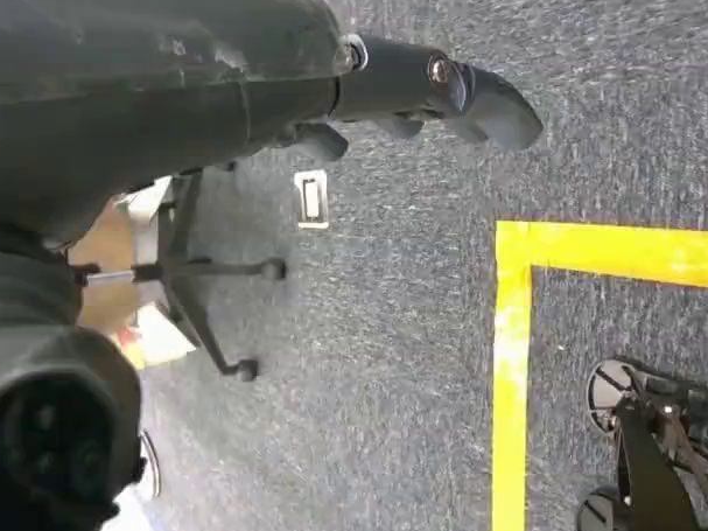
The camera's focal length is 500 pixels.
- the spot at pixel (284, 476) z-depth (inches): 58.9
- camera depth of the spot at pixel (435, 455) (inches): 37.8
- range delta the spot at pixel (147, 254) minus the spot at pixel (694, 372) (inches): 48.8
- more distant: the spot at pixel (414, 306) or the spot at pixel (163, 379): spot at pixel (163, 379)
- the spot at pixel (694, 372)–the spot at pixel (435, 455) distance (inches): 20.9
